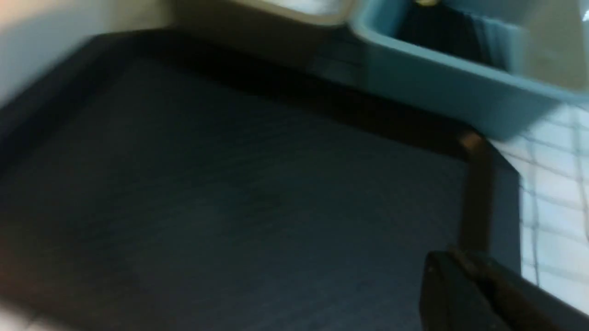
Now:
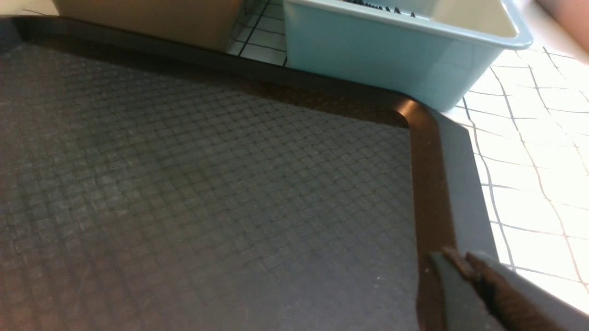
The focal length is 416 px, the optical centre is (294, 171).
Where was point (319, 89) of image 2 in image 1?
[388, 115]
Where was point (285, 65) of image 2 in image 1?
[362, 88]
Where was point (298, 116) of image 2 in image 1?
[366, 143]
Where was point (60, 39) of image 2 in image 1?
[167, 53]
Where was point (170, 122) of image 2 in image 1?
[256, 143]
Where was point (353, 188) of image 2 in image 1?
[407, 222]
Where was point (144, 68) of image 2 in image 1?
[235, 86]
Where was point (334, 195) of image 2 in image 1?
[389, 227]
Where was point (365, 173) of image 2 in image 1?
[419, 207]
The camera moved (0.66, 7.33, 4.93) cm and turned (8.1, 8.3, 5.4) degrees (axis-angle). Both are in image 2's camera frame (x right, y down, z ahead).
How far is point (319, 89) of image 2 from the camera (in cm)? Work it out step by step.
In image 1: (388, 115)
Lens distortion: small
With the camera's turn undone = (388, 115) rotated by (-8.1, -8.3, -5.4) degrees = (323, 169)
Disparity in y = 169 - 89 = 80 px
Pixels from centre = 169 - 171 = -2 px
Depth = (focal length · move down - pixels from centre · move ahead) / disparity = (416 · 7.33 - (-2) · 4.93) / 80 = (3049.28 - (-9.86)) / 80 = 3059.14 / 80 = 38.2 cm
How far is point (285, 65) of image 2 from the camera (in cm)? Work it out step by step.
In image 1: (362, 88)
Lens distortion: small
With the camera's turn undone = (362, 88) rotated by (-8.1, -8.3, -5.4) degrees = (295, 145)
Disparity in y = 145 - 65 = 80 px
Pixels from centre = 145 - 171 = -26 px
Depth = (focal length · move down - pixels from centre · move ahead) / disparity = (416 · 7.33 - (-26) · 4.93) / 80 = (3049.28 - (-128.18)) / 80 = 3177.46 / 80 = 39.7 cm
